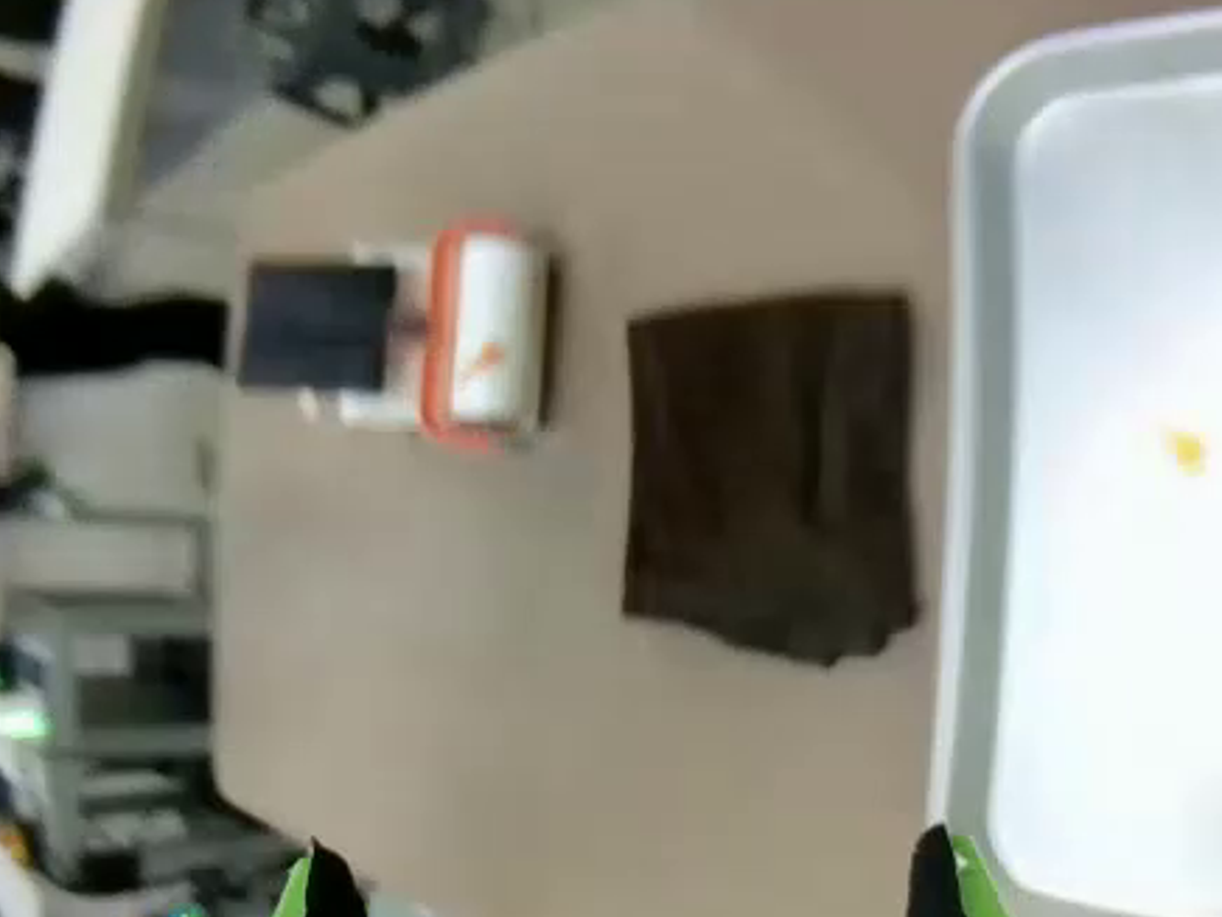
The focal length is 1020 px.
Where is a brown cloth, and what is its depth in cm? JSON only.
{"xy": [772, 405], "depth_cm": 46.1}
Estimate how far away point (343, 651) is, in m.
0.755
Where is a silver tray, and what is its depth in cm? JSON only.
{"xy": [1214, 719], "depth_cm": 32.2}
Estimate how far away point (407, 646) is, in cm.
69.0
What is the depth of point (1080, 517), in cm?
36.3
